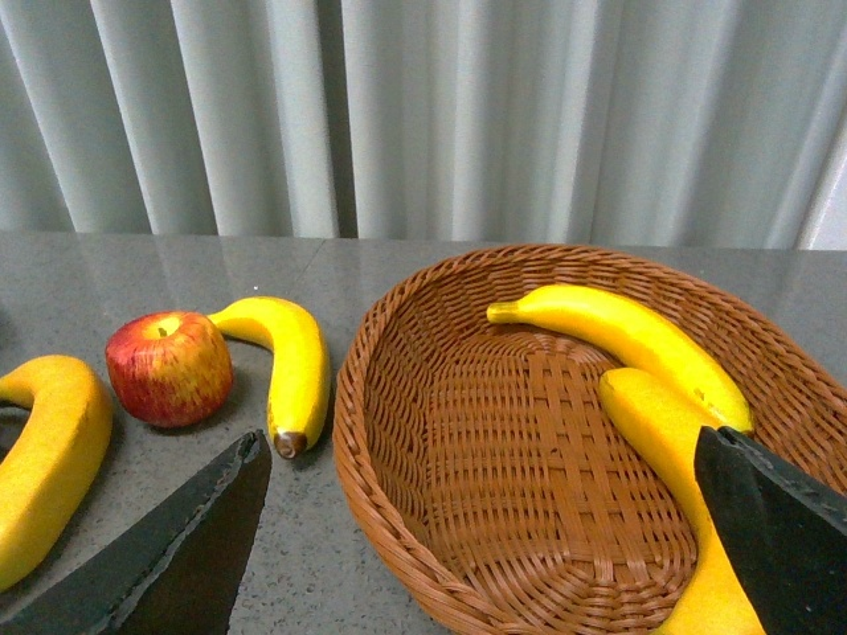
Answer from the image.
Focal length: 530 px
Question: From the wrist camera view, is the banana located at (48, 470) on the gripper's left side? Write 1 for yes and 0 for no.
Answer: 1

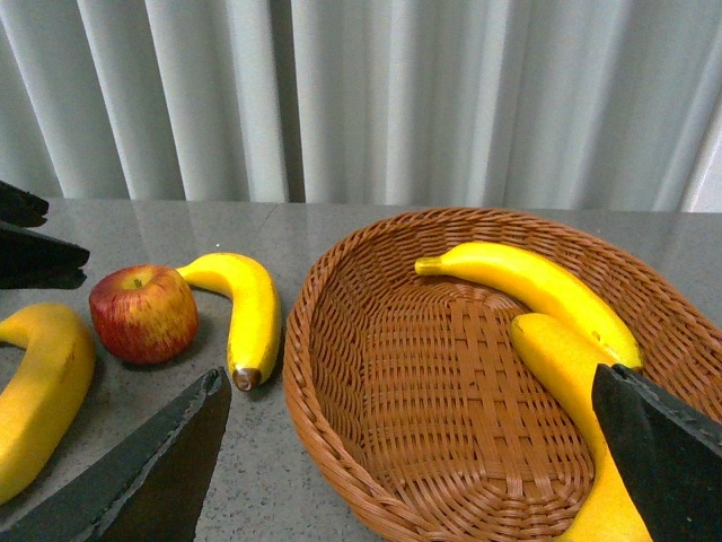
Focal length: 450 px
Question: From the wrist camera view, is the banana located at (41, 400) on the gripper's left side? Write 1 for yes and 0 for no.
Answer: 1

